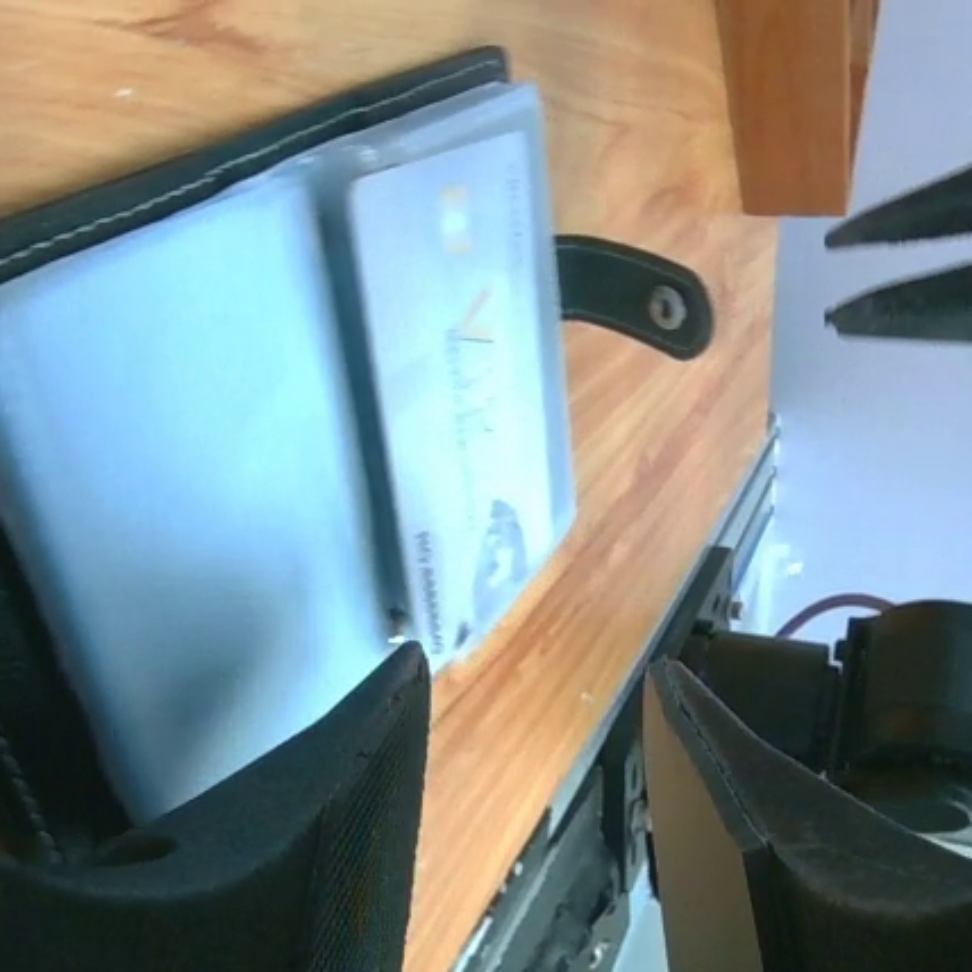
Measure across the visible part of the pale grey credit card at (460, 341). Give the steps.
Real size ≈ 8.7 cm
Edge pixels: (442, 152), (489, 625)
Apparent size = √((489 − 442)² + (625 − 152)²) = 475 px
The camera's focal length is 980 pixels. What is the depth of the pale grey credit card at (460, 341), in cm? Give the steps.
Distance = focal length × real size / apparent size = 980 × 8.7 / 475 = 17.9 cm
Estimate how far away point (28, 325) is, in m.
0.09
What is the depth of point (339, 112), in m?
0.15
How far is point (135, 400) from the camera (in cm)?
10.7
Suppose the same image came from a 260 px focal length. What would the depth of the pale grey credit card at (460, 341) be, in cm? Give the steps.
Distance = focal length × real size / apparent size = 260 × 8.7 / 475 = 4.8 cm
